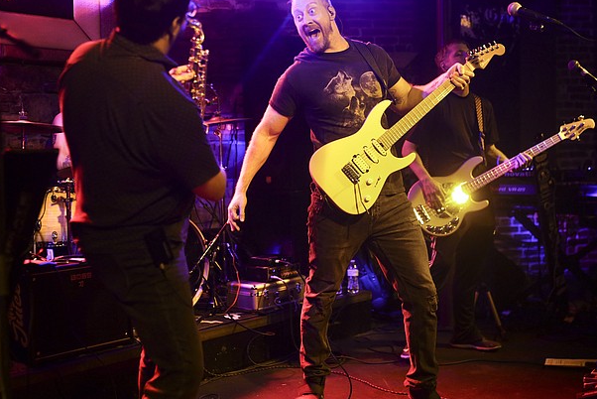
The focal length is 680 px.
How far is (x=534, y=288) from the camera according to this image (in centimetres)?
658

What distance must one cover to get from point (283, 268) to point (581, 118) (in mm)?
2615

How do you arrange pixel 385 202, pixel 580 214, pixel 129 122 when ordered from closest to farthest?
pixel 129 122
pixel 385 202
pixel 580 214

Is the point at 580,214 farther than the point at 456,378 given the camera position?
Yes

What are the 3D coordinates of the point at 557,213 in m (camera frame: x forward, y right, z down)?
(6.32, 2.39, 0.13)

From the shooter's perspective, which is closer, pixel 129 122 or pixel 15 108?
pixel 129 122

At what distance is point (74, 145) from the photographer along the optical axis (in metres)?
2.36

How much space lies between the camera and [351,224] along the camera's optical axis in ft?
12.2

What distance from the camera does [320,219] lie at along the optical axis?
149 inches

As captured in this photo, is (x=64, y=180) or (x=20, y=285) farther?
(x=64, y=180)

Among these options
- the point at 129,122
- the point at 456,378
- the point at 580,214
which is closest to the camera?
the point at 129,122

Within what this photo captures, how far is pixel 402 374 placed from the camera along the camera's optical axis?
474cm

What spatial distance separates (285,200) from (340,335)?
1319 mm

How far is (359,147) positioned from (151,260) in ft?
5.55

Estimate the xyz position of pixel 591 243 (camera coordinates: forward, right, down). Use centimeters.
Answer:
(639, 273, 41)

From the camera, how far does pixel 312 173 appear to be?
3.72 m

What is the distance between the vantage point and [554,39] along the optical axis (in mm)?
8231

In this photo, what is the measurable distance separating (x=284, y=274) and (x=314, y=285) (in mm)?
1796

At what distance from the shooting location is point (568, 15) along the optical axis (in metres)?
8.32

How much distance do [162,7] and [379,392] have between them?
2904 mm

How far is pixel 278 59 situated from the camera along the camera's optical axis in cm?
661

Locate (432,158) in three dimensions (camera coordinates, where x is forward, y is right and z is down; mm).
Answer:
(5361, 1052, -322)

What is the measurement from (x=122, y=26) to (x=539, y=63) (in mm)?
6774
